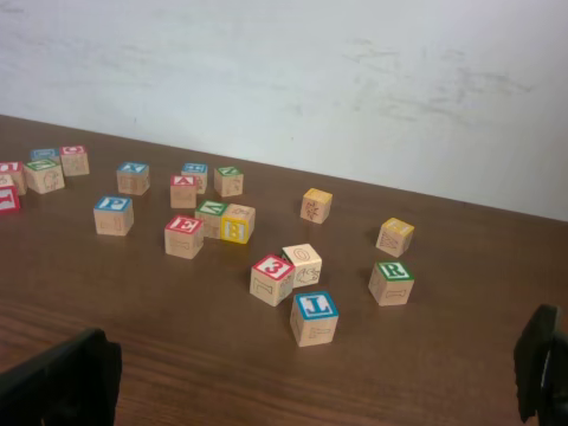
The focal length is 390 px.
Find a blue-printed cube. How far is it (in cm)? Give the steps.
Position in the image: (111, 212)
Edges: (113, 197), (113, 234)
Size in the image = 234 − 197 = 37 px
True size ≈ 4.0 cm
Depth = focal length × true size ÷ size in the image = 390 × 4.0 ÷ 37 = 42.2 cm
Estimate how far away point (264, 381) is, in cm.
28.3
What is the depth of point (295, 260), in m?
0.367
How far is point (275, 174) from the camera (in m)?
0.609
